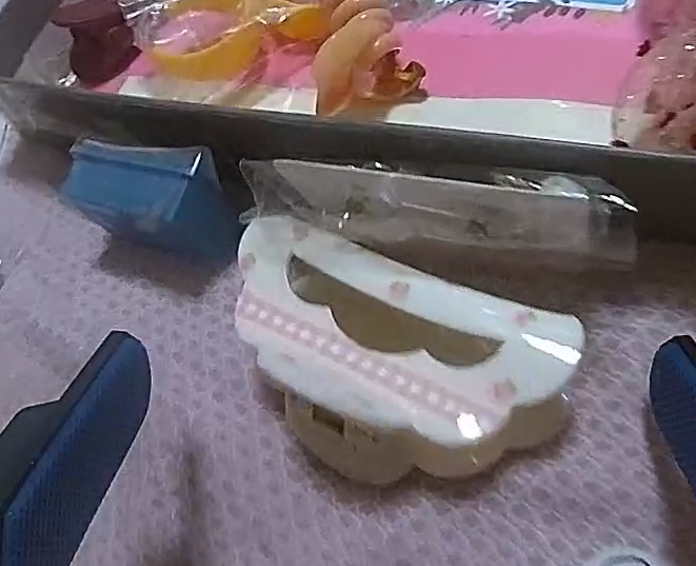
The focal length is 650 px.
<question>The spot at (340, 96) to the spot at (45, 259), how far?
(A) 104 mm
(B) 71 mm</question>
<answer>(A)</answer>
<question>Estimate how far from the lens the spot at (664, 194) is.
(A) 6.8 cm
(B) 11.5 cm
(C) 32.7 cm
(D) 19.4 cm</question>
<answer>(B)</answer>
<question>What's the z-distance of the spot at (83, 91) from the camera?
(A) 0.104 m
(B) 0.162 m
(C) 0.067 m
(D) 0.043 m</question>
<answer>(B)</answer>
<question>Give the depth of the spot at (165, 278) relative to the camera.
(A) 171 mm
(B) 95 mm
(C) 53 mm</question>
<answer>(A)</answer>
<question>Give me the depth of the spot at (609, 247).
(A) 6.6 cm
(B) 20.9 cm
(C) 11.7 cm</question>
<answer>(C)</answer>
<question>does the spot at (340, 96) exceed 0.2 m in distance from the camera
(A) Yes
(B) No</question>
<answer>(B)</answer>
